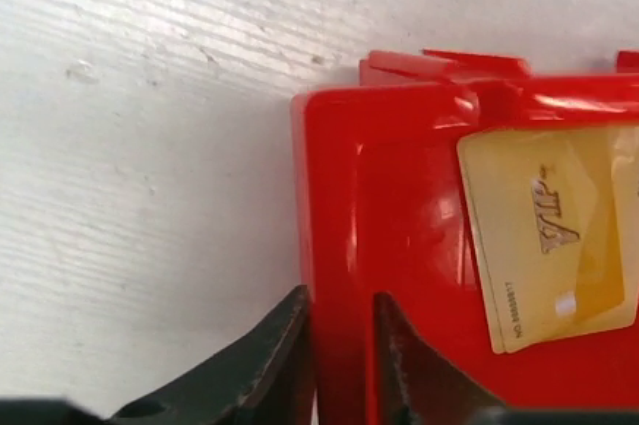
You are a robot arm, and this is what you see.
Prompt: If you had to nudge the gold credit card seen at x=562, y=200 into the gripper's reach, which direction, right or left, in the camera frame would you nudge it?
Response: left

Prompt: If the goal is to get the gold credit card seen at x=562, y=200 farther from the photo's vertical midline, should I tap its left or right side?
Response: left

